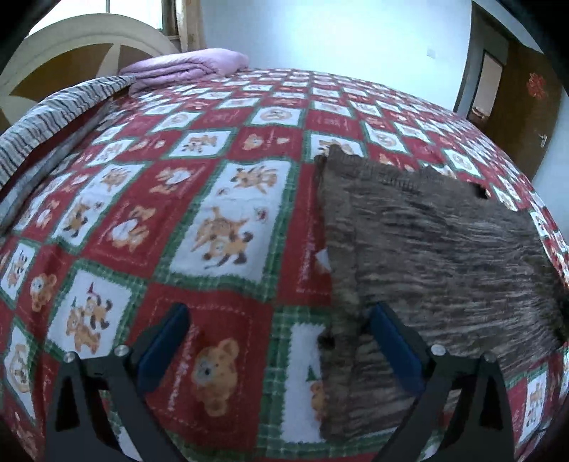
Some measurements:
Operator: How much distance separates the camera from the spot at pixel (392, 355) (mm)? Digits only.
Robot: 77
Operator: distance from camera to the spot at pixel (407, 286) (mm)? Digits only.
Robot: 131
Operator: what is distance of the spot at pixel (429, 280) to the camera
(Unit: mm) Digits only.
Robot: 136
